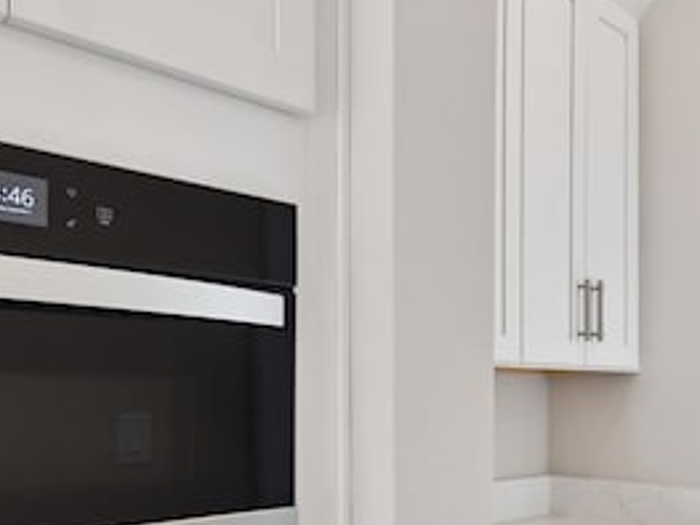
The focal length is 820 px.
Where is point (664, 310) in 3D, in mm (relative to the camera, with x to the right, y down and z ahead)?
(915, 151, 2471)

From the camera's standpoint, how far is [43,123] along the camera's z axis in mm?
785

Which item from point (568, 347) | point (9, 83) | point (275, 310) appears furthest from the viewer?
point (568, 347)

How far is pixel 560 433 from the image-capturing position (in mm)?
2633

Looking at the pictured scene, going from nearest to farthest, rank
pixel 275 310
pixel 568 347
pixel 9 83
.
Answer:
pixel 9 83
pixel 275 310
pixel 568 347

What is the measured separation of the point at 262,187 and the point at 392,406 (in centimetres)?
30

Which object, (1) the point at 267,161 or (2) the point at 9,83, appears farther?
(1) the point at 267,161

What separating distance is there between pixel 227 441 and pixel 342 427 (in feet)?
0.50

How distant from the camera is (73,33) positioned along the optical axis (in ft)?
2.62

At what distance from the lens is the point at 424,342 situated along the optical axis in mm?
1012

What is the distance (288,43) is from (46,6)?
302 mm

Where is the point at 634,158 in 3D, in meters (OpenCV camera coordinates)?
(0.83, -0.29, 2.54)

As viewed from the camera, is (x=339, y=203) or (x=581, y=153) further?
(x=581, y=153)

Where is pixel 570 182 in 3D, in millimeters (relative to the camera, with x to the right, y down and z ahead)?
(580, -200, 2269)

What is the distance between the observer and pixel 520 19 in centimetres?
212

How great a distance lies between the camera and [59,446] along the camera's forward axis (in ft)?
2.45

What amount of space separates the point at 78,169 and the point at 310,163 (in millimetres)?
320

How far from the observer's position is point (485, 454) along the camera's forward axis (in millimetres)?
1096

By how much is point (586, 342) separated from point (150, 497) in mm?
1697

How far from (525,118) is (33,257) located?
1.59 metres

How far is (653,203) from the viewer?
2.54 m

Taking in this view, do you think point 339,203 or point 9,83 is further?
point 339,203

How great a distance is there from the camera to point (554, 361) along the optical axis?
7.07ft
